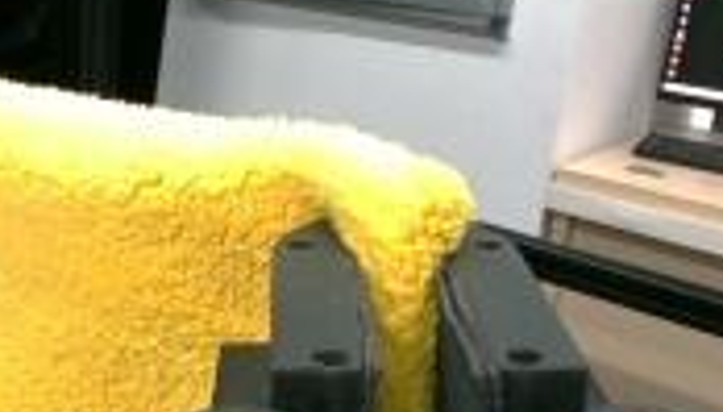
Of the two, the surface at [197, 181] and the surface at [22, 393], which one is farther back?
The surface at [22, 393].
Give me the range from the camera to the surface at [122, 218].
13.9 cm.
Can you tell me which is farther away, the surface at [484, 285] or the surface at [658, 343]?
The surface at [658, 343].
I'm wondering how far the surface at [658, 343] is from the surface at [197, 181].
129.0 cm.
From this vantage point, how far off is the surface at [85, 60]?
141.7 cm.
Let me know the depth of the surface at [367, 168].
10.8 cm.
